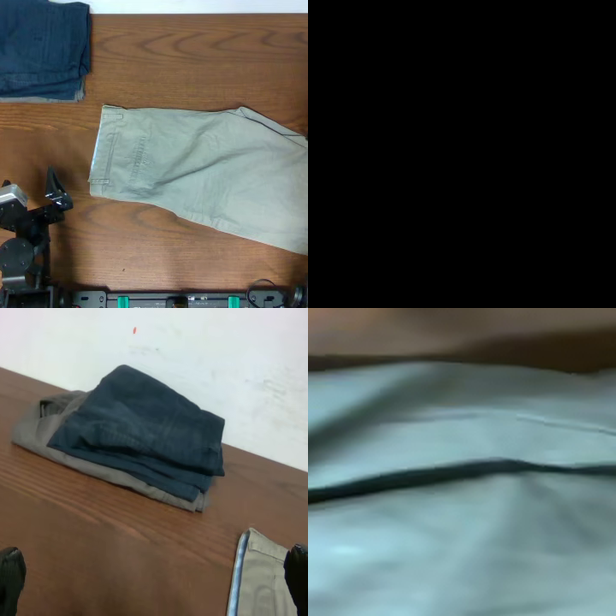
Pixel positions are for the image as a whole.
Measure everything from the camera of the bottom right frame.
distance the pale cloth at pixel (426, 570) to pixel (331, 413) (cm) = 5.6
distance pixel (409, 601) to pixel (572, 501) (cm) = 6.4
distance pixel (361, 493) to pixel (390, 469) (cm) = 1.2
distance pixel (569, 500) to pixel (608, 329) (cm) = 5.2
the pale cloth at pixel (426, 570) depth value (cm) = 18.4
